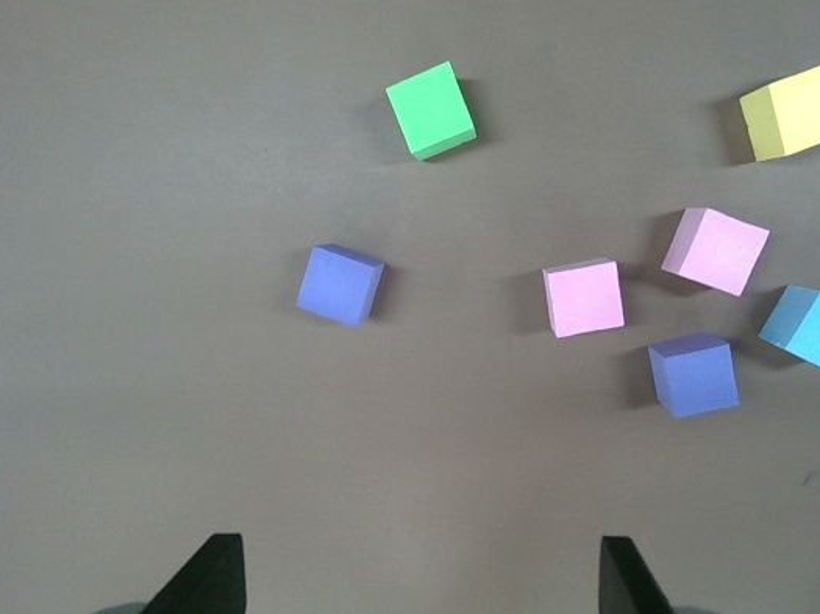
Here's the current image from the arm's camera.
Trimming the picture strip by strip from its bottom, does the yellow foam cube at (803, 110) survive longer than the pink block at (716, 249)?
Answer:
Yes.
In a list sorted by decreasing x-coordinate, would an object exactly at the image centre come before or after the yellow foam cube at (803, 110)?
Answer:
After.
